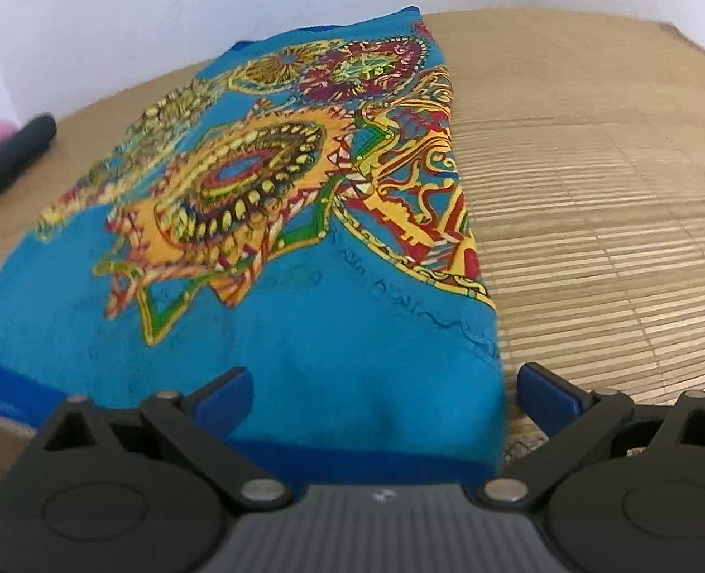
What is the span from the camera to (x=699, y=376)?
0.124m

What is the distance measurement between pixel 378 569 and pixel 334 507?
14 millimetres

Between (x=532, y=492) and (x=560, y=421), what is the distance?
5.1 centimetres

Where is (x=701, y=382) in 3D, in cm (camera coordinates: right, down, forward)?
(14.2, 3.8, 12.2)

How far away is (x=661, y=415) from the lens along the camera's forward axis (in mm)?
73

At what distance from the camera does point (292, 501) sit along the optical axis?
2.34 inches

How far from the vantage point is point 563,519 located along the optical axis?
0.157ft

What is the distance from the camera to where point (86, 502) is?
0.051 m

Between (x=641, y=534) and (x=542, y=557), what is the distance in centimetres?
1.6

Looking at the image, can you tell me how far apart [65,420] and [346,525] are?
0.072 metres

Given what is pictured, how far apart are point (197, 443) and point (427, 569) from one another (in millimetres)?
52

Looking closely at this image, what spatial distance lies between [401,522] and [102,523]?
4.6 centimetres

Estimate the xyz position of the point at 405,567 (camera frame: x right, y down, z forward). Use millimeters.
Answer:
(6, 36, 44)

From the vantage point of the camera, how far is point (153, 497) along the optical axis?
5.5 cm

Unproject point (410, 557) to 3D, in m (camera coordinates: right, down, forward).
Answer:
(0.007, 0.035, 0.046)

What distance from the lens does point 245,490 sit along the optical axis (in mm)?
61

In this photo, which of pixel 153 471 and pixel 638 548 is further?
pixel 153 471

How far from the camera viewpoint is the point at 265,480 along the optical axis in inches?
2.49

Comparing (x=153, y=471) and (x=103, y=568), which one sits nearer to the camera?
(x=103, y=568)

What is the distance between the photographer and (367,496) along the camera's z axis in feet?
0.191
